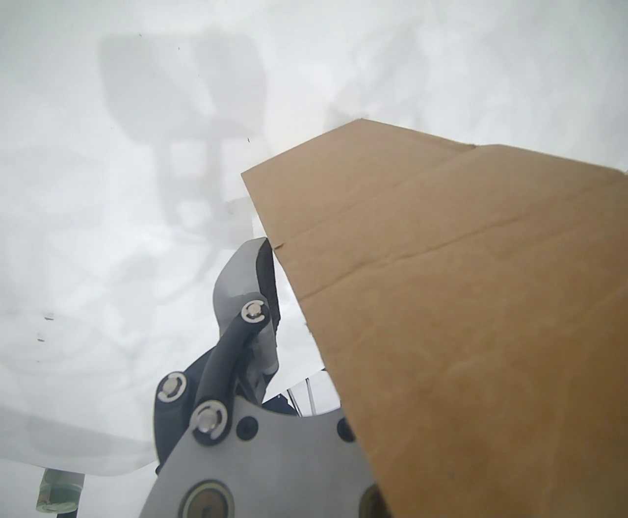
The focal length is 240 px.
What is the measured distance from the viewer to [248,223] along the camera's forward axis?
0.497 ft

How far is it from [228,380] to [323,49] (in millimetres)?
150

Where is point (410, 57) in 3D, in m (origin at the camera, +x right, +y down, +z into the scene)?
(0.063, -0.118, 0.127)

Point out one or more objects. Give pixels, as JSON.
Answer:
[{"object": "creased carton panel", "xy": [441, 295]}]

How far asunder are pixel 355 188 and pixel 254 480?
9.0 cm

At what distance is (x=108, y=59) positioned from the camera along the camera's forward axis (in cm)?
8.7

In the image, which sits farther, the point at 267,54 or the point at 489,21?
the point at 489,21

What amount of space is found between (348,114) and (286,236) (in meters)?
0.099

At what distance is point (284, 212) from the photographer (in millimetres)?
93

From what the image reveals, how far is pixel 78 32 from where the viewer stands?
78 mm

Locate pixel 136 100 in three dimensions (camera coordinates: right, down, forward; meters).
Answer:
(-0.073, -0.072, 0.098)

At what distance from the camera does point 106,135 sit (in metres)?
0.101

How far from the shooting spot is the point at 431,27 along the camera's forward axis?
0.396ft

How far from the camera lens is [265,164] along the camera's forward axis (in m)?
0.130

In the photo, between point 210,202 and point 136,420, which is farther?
point 136,420

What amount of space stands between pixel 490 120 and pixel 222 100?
19.9 centimetres

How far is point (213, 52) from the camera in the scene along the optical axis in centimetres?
9.8

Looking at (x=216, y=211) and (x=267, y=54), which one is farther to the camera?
(x=216, y=211)
